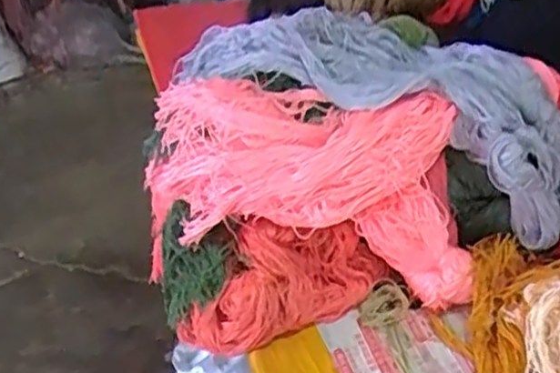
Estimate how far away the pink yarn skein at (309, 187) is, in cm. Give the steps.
Edge pixels: (145, 180), (446, 201)
True size: about 26.2 cm
Size in pixels = sqrt((446 - 145)^2 + (201 - 180)^2) = 302 px
Focal length: about 700 px
Distance from the camera = focal length * true size / size in pixels = 700 * 26.2 / 302 = 60.7 cm
